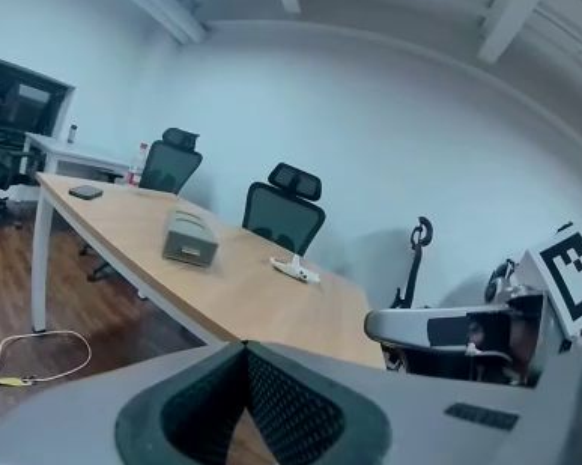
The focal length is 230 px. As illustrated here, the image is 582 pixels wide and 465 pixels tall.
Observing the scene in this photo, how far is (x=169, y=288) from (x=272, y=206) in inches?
44.88

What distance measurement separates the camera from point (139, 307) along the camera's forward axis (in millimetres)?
1206

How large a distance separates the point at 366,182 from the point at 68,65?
3.153 m

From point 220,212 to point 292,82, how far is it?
4.624ft

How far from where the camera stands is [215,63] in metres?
2.051

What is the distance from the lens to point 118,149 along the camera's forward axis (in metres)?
2.263

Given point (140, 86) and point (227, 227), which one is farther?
point (140, 86)

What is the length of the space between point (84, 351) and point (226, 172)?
1.795 metres

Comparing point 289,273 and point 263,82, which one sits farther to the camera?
point 263,82

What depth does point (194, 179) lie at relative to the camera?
6.900 ft

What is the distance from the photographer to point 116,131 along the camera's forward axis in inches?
84.74

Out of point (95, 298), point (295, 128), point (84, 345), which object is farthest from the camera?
point (295, 128)

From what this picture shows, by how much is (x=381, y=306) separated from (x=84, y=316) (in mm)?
2063

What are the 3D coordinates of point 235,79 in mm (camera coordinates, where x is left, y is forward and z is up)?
(502, 2009, 1575)

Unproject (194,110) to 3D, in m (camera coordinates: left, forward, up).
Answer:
(0.974, 2.095, 1.320)

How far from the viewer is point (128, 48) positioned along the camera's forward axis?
180.7 cm

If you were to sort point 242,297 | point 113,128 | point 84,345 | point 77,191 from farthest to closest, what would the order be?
point 113,128
point 84,345
point 77,191
point 242,297

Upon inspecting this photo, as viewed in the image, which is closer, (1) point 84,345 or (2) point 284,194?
(1) point 84,345

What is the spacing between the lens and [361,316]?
2.184 ft

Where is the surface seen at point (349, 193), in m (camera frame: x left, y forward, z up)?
(-0.476, 1.845, 0.312)

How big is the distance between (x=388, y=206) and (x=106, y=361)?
2.078 meters

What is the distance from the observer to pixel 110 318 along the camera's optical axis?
38.77 inches

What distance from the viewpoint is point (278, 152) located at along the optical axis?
1946 millimetres
